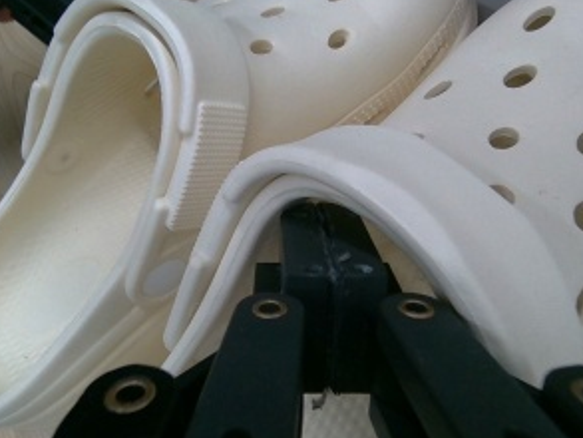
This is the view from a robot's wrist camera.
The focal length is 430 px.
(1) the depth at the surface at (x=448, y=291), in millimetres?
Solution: 75 millimetres
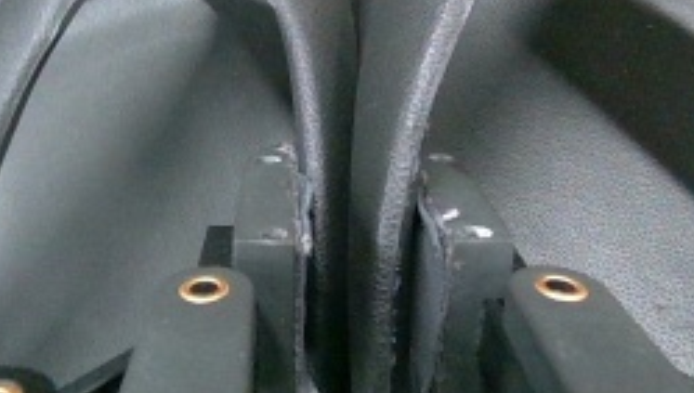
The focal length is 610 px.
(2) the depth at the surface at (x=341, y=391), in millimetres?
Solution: 104 millimetres
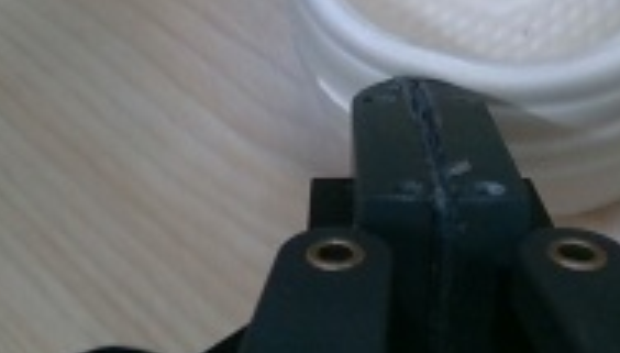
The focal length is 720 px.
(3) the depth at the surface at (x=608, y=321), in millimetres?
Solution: 62 millimetres
